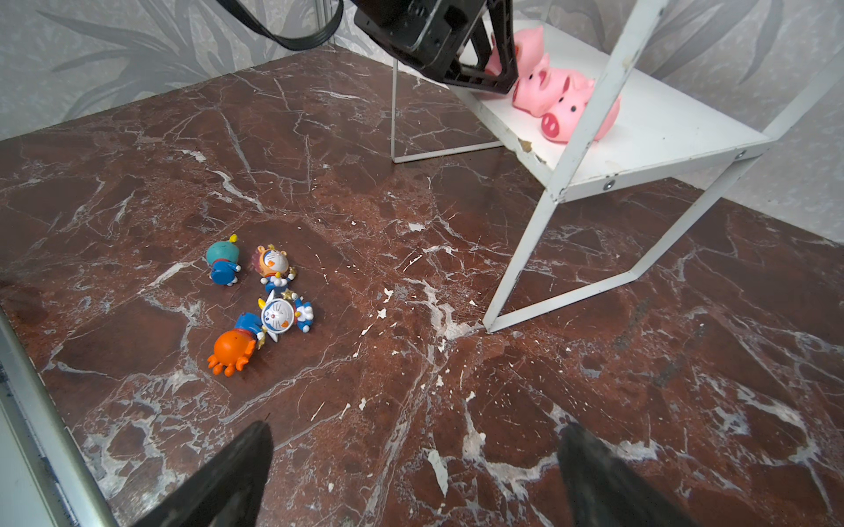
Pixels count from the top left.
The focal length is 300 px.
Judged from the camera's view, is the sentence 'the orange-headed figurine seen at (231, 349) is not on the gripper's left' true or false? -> false
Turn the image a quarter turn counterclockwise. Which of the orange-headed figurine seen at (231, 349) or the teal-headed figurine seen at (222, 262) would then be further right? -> the orange-headed figurine
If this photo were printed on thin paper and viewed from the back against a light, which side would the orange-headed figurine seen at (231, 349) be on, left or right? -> right
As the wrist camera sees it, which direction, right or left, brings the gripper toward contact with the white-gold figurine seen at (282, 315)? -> left
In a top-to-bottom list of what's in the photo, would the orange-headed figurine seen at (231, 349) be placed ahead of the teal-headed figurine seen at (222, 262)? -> no
